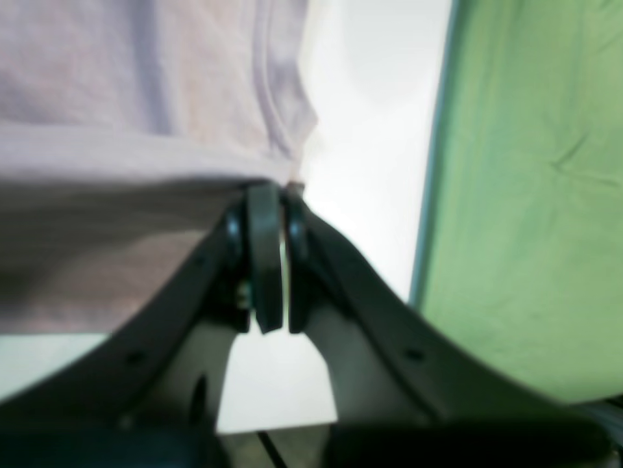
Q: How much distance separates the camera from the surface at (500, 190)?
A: 11.7 inches
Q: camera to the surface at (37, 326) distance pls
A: 5.9 inches
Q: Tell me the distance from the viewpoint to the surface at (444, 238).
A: 10.7 inches
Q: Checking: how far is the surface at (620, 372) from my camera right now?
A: 16.2 inches
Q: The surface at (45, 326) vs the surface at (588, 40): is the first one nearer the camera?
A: yes
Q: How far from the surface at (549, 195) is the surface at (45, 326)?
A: 14.9 inches
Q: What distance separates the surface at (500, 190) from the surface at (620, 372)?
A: 11.2 inches
